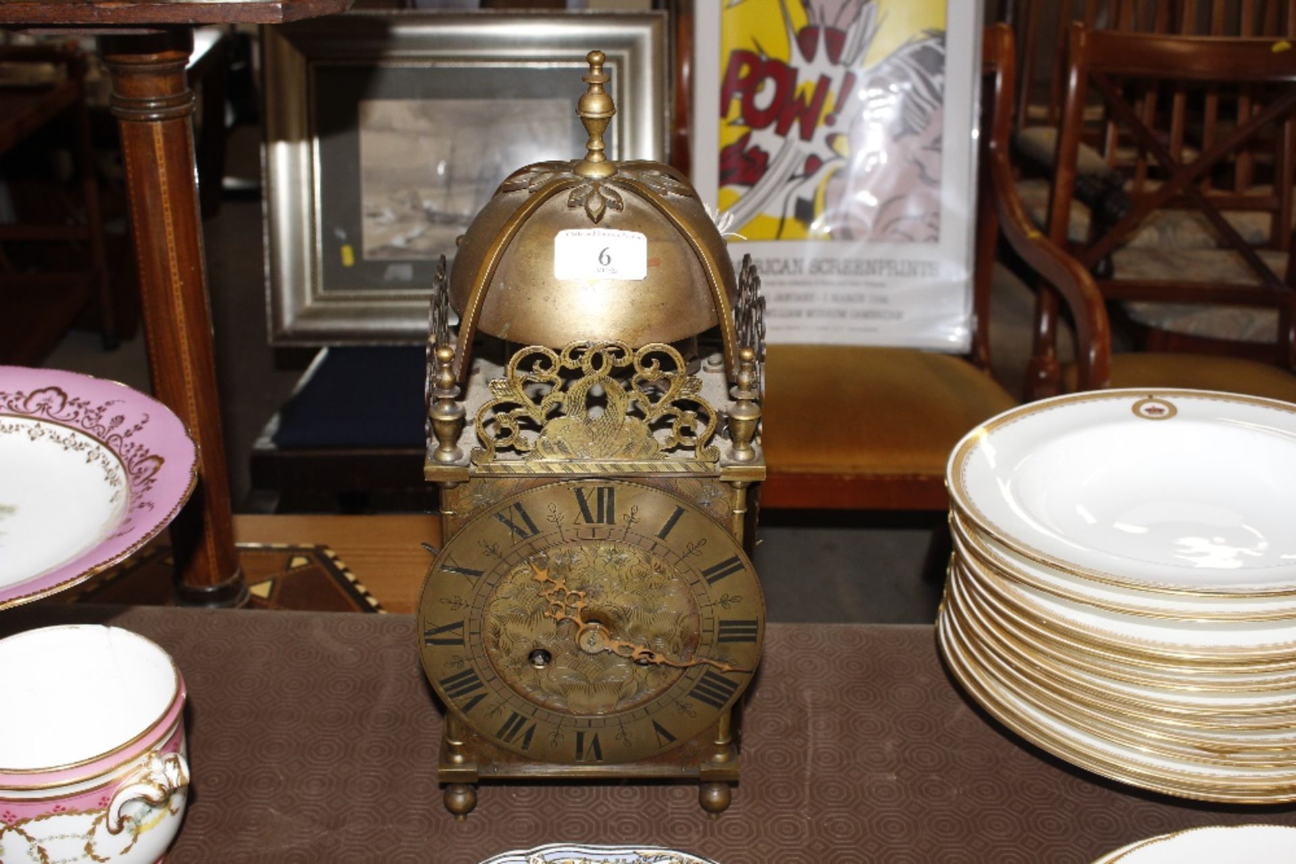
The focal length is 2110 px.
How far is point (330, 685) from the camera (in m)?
1.281
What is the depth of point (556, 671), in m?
1.154
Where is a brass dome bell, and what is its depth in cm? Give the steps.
Pixel: (592, 201)
Endpoints: (455, 258), (725, 247)
Apparent size = √((725 - 455)² + (258 - 247)²) = 270 px
Real size ≈ 14.4 cm
Depth = focal length · real size / apparent size = 2110 · 14.4 / 270 = 112.5 cm
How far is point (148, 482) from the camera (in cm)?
114.0
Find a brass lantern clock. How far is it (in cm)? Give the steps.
Pixel: (595, 482)
Endpoints: (590, 778), (600, 52)
Apparent size = √((600 - 590)² + (778 - 52)²) = 726 px
Real size ≈ 39.0 cm
Depth = focal length · real size / apparent size = 2110 · 39.0 / 726 = 113.3 cm
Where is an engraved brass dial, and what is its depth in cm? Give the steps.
Pixel: (590, 622)
Endpoints: (421, 627), (763, 614)
Apparent size = √((763 - 421)² + (627 - 614)²) = 342 px
Real size ≈ 18.6 cm
Depth = focal length · real size / apparent size = 2110 · 18.6 / 342 = 114.8 cm
